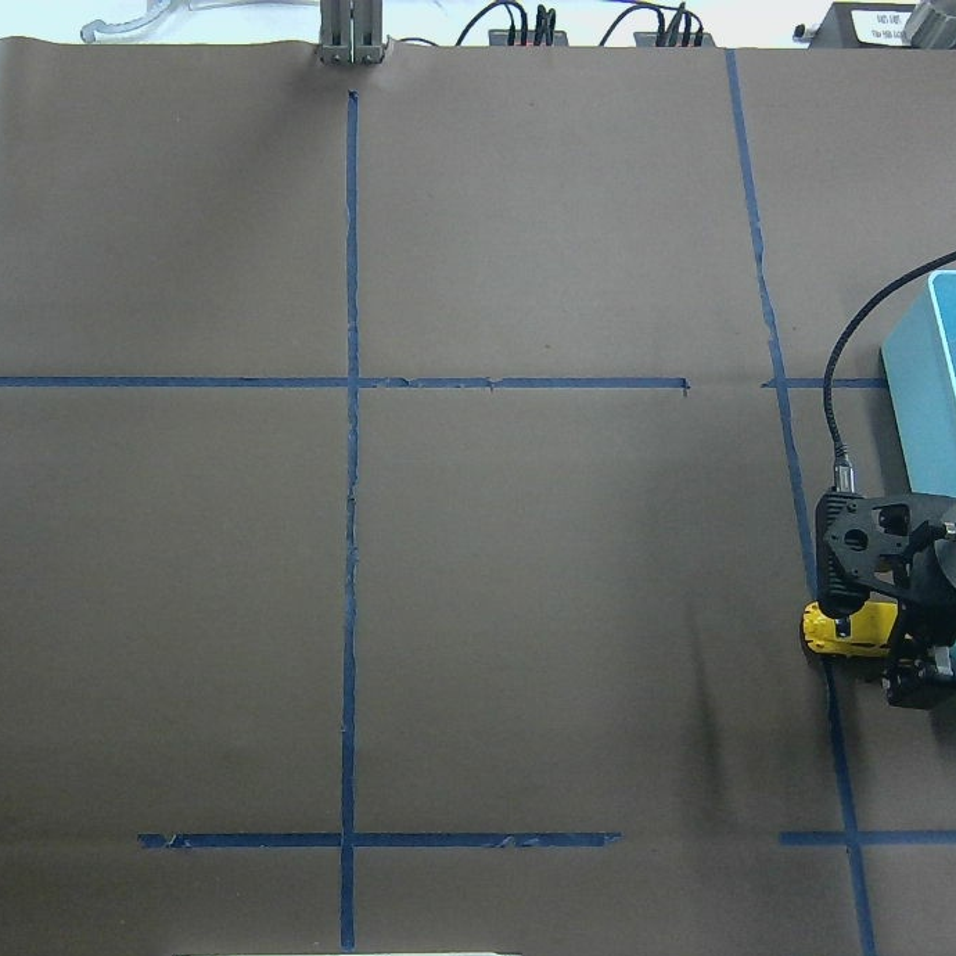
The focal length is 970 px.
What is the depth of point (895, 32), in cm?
109.2
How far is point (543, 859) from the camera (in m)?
0.76
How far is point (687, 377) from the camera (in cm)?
90.1
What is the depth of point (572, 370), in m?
0.90
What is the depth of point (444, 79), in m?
1.03
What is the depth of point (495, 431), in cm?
88.3
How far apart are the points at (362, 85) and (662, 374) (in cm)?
44.2
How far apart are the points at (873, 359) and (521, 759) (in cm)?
50.3
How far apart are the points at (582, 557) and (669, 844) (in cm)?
23.9
